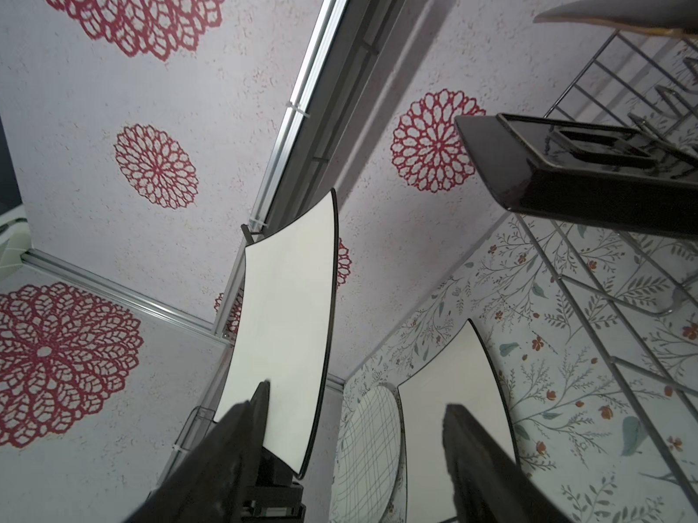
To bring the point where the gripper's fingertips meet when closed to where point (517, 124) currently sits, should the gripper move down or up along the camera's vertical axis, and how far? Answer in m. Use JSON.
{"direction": "up", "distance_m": 0.174}

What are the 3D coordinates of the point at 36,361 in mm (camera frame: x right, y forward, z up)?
(-709, 668, -213)

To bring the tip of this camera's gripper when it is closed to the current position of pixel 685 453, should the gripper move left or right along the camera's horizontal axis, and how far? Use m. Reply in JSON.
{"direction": "right", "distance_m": 0.258}

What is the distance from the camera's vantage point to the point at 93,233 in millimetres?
728

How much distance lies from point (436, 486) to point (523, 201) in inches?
16.80

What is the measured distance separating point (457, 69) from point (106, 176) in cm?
72.2

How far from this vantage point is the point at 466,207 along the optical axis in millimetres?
586

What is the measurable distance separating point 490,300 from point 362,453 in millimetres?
421

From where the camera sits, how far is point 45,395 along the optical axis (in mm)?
642

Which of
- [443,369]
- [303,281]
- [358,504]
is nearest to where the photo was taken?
[303,281]

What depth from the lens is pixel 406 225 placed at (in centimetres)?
62.6

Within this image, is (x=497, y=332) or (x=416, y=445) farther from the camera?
(x=416, y=445)

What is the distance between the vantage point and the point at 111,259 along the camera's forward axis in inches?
30.47

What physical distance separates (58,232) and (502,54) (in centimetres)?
103.4

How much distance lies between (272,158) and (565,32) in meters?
0.481

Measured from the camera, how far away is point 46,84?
0.522 m

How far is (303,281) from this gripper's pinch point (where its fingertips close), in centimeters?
19.7

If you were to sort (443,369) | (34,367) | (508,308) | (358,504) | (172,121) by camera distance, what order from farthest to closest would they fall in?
(34,367), (358,504), (172,121), (443,369), (508,308)

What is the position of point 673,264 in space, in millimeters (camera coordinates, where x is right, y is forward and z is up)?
(309, 279, -2)

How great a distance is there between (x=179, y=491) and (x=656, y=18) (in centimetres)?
26.4

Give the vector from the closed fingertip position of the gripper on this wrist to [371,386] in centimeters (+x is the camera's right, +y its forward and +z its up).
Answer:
(5.8, 64.9, -24.6)

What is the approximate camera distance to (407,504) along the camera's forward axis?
46.2cm

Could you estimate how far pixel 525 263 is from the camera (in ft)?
1.469

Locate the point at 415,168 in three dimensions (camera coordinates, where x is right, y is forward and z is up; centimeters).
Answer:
(12.6, 55.2, 16.7)

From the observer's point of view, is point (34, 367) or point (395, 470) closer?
point (395, 470)

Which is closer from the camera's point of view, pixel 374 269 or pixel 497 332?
pixel 497 332

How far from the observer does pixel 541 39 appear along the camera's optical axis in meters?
0.421
